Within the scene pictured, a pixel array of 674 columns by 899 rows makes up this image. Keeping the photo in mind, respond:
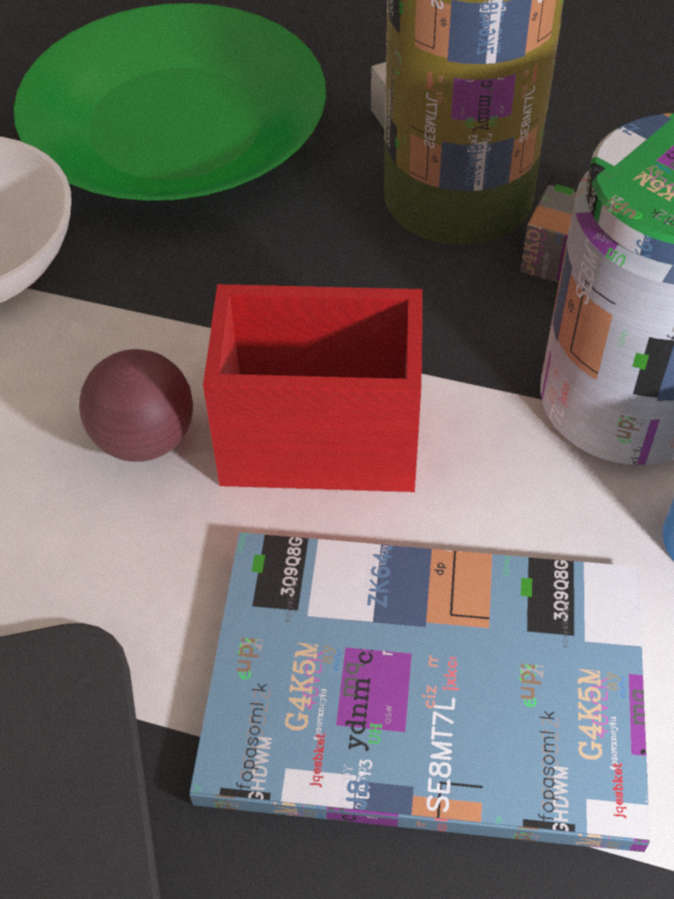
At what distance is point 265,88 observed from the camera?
29.83 inches

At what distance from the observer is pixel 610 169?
496 millimetres

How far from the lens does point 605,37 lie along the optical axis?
0.80 meters

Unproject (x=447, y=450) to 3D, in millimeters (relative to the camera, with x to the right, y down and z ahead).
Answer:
(55, 1, 597)

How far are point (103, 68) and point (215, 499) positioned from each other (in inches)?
13.33

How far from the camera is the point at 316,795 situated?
48.1 cm

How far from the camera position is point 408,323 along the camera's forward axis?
0.54 meters

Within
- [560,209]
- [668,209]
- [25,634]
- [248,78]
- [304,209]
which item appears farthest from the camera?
[248,78]

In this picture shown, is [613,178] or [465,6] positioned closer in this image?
[613,178]

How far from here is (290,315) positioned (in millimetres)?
565

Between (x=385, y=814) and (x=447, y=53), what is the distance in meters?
0.35

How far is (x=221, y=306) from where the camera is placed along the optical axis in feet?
1.81

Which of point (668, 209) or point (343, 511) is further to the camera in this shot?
point (343, 511)

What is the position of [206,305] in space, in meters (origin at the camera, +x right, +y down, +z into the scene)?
(-0.071, -0.078, 0.658)

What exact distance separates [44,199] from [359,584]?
0.30 m

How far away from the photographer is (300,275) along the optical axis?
0.67 m

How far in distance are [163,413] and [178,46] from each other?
12.97 inches
